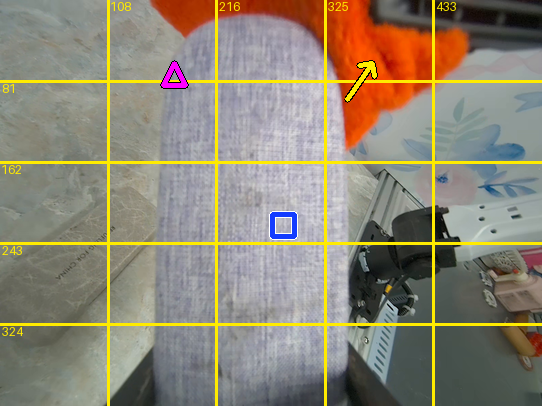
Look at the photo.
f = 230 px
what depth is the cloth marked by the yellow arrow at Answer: 2.9 inches
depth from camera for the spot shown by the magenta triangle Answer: 2.7 inches
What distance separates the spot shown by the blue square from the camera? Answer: 2.6 inches
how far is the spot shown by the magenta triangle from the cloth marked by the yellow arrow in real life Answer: 2.4 inches
